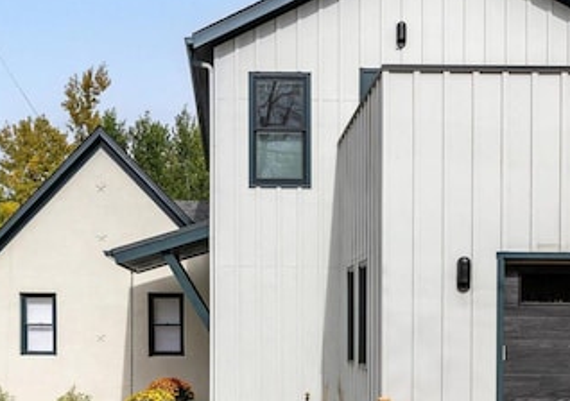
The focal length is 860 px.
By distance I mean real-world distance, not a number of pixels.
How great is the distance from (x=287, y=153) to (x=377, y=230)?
3963 millimetres

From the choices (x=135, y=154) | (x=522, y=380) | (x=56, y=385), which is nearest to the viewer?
(x=522, y=380)

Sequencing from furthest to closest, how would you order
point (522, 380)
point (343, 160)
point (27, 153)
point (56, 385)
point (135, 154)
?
point (135, 154)
point (27, 153)
point (56, 385)
point (343, 160)
point (522, 380)

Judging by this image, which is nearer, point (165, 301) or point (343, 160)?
point (343, 160)

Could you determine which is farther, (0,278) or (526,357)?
(0,278)

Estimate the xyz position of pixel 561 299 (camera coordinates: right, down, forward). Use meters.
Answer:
(2.86, 1.02, 8.70)

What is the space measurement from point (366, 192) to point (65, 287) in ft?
29.3

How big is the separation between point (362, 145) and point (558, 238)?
8.93ft

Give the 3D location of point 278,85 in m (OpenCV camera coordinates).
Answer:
(-0.08, -1.68, 12.80)

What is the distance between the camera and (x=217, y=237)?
507 inches

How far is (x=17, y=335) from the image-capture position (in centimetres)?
1691

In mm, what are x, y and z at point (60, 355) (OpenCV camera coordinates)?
(-4283, 2973, 16738)

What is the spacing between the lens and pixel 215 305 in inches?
504

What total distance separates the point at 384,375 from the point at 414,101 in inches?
111

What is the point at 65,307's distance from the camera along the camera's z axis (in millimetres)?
16938

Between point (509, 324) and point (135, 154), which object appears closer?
point (509, 324)

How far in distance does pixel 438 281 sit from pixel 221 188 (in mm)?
4927

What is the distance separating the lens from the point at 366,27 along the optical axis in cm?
1262

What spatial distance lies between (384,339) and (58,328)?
986cm

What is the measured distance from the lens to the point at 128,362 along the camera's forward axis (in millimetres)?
16641

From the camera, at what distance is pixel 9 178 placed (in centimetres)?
4036

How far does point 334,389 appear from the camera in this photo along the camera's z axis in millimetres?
12375

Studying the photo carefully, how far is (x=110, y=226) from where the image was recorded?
1719cm
